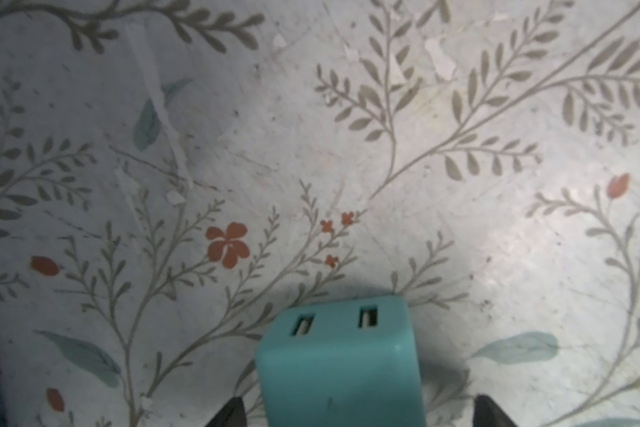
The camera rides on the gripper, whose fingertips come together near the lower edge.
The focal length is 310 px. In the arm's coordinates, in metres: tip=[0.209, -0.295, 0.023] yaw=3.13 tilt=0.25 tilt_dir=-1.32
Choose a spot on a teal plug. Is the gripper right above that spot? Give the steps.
Teal plug: pixel (337, 368)
Where the gripper would land: (356, 417)
Gap right in the picture ≈ -0.003 m
Gap up in the picture ≈ 0.026 m
Picture right, in the arm's axes = (cos(yaw), sin(yaw)) = (cos(3.13), sin(3.13)) = (-1.000, 0.012)
Picture up, in the arm's axes = (-sin(yaw), cos(yaw)) = (-0.012, -1.000)
Move = gap right × picture right + gap up × picture up = -0.003 × (-1.000, 0.012) + 0.026 × (-0.012, -1.000) = (0.003, -0.026) m
Goal = tip + move = (0.209, -0.295) + (0.003, -0.026) = (0.212, -0.321) m
Distance to move = √(0.003² + (-0.026)²) = 0.026 m
Lined up (within 0.02 m)? 0.026 ≥ 0.02, so no
